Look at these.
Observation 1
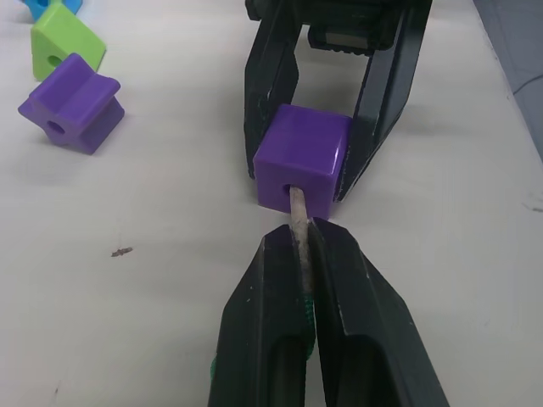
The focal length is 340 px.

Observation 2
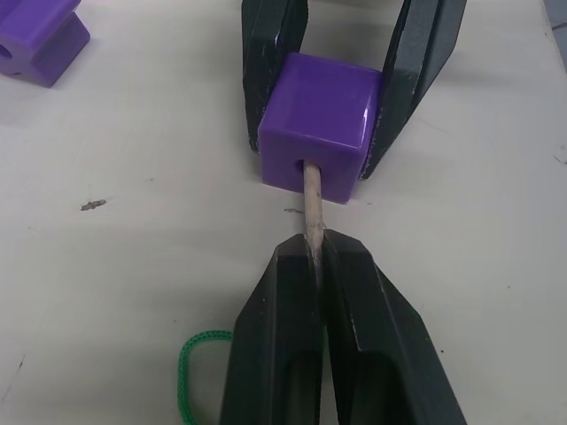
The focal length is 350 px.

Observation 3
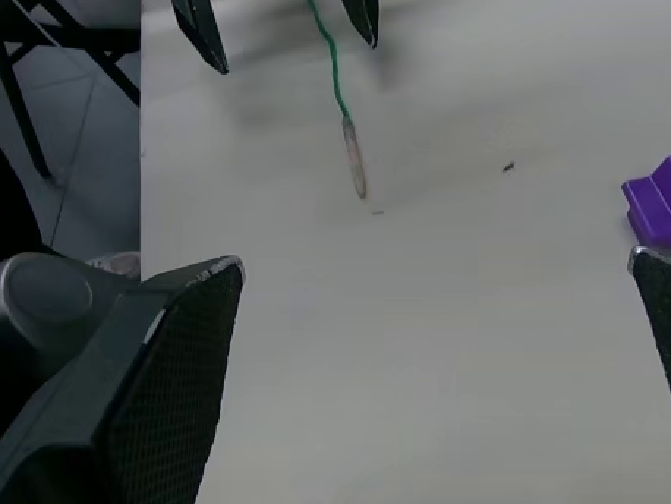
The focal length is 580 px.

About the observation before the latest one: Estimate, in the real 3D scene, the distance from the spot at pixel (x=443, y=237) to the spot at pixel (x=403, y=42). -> 5.7 cm
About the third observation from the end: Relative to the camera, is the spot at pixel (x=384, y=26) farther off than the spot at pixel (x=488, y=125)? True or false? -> False
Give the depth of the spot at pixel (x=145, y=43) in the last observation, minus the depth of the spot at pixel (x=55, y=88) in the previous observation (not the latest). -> 25.3 cm
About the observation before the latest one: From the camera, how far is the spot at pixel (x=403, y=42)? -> 9.1 cm
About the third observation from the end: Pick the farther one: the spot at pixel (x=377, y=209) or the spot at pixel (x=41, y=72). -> The spot at pixel (x=41, y=72)
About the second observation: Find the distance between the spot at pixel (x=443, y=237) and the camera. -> 10.5 cm
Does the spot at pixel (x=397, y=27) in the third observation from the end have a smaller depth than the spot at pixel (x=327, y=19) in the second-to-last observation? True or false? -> True
